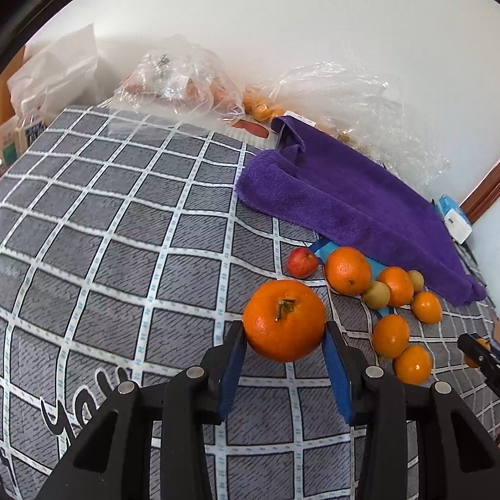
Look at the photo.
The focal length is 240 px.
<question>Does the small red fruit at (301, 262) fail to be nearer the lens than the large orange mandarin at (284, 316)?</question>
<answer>yes</answer>
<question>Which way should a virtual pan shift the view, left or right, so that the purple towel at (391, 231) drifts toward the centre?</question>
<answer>right</answer>
